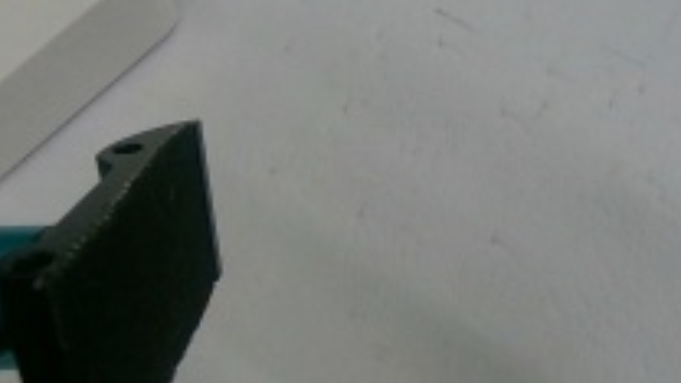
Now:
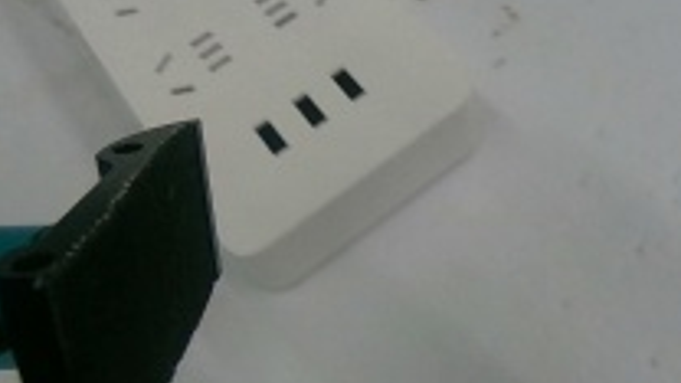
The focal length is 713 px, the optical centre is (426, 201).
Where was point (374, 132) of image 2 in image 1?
[36, 16]
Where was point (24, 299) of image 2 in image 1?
on the gripper
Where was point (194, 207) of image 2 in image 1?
on the gripper
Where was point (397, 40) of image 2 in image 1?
out of view
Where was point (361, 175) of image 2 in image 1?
[24, 59]
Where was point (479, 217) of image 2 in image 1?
[185, 98]
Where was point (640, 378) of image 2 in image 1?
[349, 232]
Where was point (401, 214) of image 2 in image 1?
[102, 105]
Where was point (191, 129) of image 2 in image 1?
on the gripper
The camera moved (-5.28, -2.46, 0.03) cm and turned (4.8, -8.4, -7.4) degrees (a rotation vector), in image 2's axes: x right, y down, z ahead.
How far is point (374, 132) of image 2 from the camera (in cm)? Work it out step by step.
Same point in image 1: (36, 16)
Lens distortion: small
With the camera's turn undone = (36, 16) rotated by (-4.8, 8.4, 7.4) degrees = (189, 50)
Shift in x = 189 - 374 = -185 px
Pixels from centre = 189 - 426 = -237 px
Depth = (focal length * move right - pixels from centre * move ahead) / shift = (713 * (-5.28) - (-237) * 0.03) / (-185) = (-3764.64 - (-7.11)) / (-185) = -3757.53 / (-185) = 20.3 cm
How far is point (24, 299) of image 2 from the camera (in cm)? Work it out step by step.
Same point in image 1: it moves with the camera, so can't triangulate
Depth ~ 6.9 cm
